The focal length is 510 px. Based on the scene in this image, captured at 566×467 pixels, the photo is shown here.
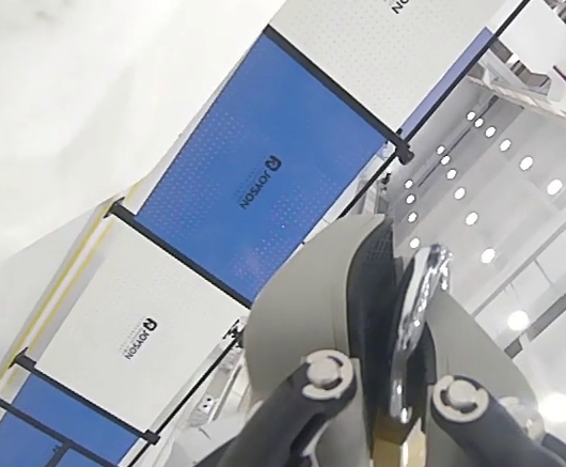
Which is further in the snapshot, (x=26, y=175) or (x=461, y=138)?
(x=461, y=138)

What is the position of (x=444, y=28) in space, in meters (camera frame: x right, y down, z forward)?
(0.846, -1.098, 2.657)

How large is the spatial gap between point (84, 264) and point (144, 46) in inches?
150.86

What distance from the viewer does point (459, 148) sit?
26.964 ft

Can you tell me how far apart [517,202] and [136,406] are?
5.80m

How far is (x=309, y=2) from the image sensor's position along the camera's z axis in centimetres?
281.1

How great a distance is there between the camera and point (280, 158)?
10.388 ft

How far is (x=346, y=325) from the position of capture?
105 millimetres

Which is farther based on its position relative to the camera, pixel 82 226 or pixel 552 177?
pixel 552 177

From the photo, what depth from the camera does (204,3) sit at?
35.8cm

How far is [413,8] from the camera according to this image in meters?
2.67

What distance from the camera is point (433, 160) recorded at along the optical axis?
830.1cm

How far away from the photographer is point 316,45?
287.1cm

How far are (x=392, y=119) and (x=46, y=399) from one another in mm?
3282

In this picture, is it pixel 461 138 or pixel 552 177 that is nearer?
pixel 552 177

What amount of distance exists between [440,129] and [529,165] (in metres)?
1.58

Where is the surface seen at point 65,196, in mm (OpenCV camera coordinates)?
(-165, -28, 441)

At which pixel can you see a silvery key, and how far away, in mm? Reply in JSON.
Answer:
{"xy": [417, 312], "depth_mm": 112}
